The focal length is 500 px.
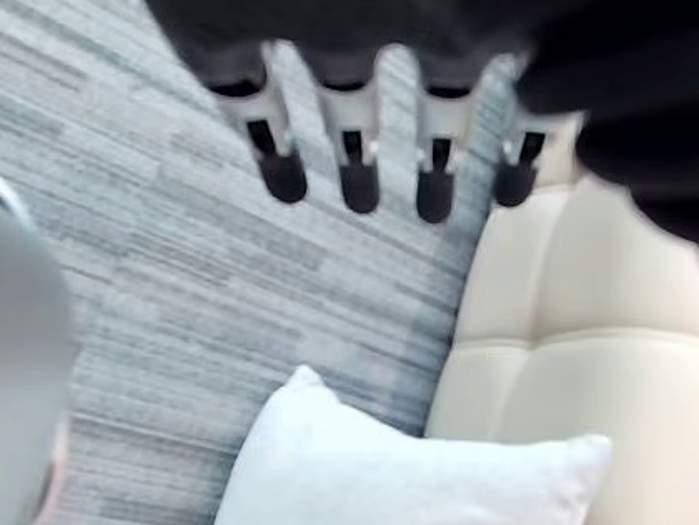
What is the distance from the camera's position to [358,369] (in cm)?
61.3

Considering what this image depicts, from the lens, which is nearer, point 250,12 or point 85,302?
point 250,12

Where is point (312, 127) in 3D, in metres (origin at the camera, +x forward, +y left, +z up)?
(0.664, 0.043, 0.163)

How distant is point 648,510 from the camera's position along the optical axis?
0.961 feet

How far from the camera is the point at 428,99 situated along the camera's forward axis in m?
0.147

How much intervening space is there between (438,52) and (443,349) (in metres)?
0.622

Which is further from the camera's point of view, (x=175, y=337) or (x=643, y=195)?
(x=175, y=337)

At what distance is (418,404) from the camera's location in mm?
629

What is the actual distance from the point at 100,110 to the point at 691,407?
0.613 metres

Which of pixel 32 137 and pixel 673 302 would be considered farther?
pixel 32 137

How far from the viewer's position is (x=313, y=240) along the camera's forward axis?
0.632 metres

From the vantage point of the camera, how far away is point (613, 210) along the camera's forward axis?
1.420 ft

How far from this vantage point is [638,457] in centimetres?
31.0

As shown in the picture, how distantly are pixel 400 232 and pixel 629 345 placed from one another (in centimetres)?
36.9

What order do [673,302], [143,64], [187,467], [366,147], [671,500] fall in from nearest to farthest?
[366,147]
[671,500]
[673,302]
[187,467]
[143,64]

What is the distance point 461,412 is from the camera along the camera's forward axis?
51.0 centimetres

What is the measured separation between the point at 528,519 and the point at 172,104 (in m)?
0.551

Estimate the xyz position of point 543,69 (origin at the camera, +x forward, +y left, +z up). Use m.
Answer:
(0.058, -0.022, 0.022)

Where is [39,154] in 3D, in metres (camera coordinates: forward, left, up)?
(0.553, 0.296, 0.100)

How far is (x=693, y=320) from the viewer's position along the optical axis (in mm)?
341

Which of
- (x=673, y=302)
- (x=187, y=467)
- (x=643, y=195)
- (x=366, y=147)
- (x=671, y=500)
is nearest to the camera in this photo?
(x=643, y=195)

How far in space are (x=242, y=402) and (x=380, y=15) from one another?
0.541 m

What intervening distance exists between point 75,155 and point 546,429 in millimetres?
524
